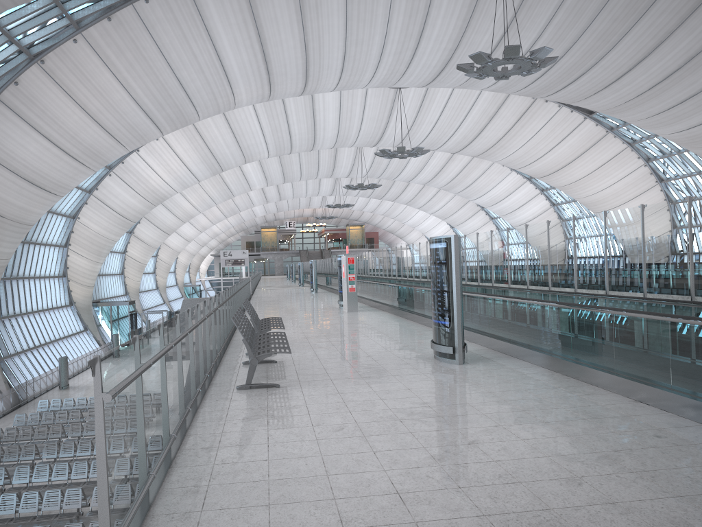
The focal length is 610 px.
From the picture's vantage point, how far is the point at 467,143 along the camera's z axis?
5127cm

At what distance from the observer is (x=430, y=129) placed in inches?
1939

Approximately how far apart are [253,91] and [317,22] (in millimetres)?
6028

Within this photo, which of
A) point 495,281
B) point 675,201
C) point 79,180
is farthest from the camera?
point 79,180

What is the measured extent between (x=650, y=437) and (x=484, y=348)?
5.40 metres

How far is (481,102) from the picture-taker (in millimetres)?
46087

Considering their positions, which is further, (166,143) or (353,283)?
(166,143)

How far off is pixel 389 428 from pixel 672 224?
505 centimetres

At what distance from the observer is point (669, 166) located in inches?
1858

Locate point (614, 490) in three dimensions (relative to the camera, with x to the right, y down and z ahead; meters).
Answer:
(1.68, 1.44, 3.87)

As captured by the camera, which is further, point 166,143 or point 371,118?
point 371,118

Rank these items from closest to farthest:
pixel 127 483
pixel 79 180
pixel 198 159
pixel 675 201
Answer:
pixel 127 483
pixel 675 201
pixel 79 180
pixel 198 159

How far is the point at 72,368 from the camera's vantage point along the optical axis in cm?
3929

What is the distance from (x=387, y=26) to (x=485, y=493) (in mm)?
27646

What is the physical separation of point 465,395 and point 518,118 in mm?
44319

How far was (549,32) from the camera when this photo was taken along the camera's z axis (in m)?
29.9

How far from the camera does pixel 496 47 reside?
30941 mm

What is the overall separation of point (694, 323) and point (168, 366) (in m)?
4.74

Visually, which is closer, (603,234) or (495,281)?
(603,234)

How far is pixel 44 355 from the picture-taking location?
3796 cm

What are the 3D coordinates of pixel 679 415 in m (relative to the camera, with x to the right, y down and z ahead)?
(3.02, 1.39, 5.58)

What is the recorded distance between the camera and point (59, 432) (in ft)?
74.9

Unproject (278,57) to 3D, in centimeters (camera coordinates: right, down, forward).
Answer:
(-347, -988, 2916)
